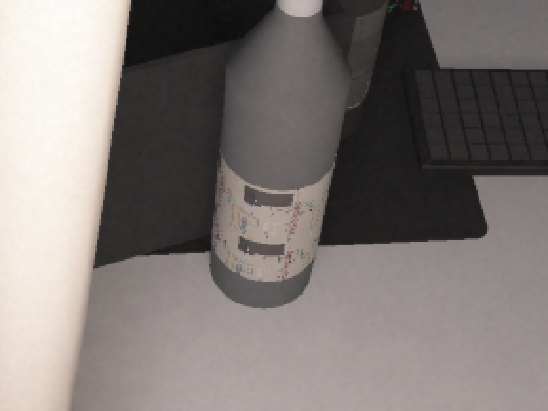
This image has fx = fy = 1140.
Question: the bottle at column 278, row 147 further than 50 cm from cam
Write 1 for yes and 0 for no.
Answer: 1

Question: I need to know which is nearer the camera, the spot at pixel column 305, row 252 or the spot at pixel column 39, row 362.
Answer: spot at pixel column 39, row 362

Question: What's the range from the camera to the spot at pixel column 360, row 109 in cm?
Answer: 106.6

Question: Estimate depth: the spot at pixel column 417, row 155. (Unit: cm)
Answer: 106.5

